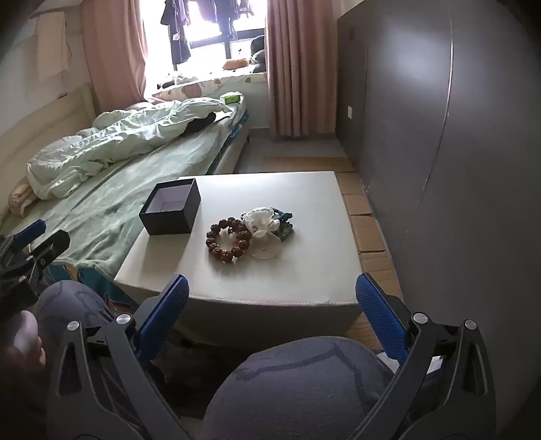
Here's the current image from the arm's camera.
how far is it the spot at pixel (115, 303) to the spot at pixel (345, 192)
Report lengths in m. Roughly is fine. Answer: 1.21m
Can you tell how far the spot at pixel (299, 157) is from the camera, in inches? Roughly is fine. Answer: 62in
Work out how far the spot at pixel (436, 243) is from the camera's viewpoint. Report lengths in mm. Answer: 494mm
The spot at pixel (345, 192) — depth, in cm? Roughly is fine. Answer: 118cm
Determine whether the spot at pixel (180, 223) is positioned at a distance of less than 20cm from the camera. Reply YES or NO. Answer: NO
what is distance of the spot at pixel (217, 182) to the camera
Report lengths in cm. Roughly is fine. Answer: 53cm
